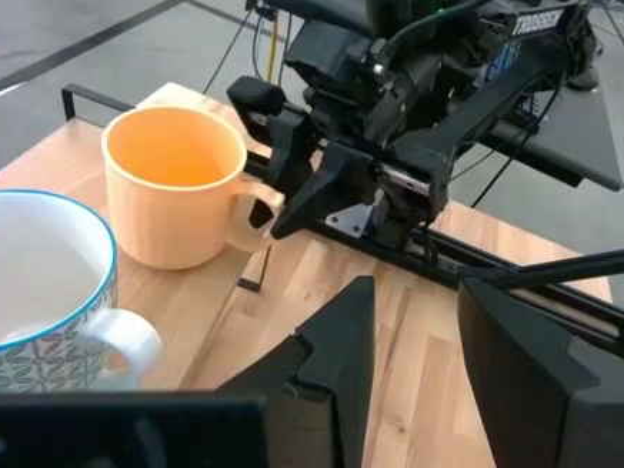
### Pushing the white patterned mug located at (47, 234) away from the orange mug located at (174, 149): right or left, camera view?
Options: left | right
left

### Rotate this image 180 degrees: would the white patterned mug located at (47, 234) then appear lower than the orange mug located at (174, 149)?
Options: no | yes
no

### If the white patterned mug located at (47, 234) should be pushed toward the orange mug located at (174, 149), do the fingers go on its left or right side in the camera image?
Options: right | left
left

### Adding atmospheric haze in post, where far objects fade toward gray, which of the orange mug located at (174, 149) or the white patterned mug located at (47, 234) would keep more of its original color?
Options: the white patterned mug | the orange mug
the white patterned mug

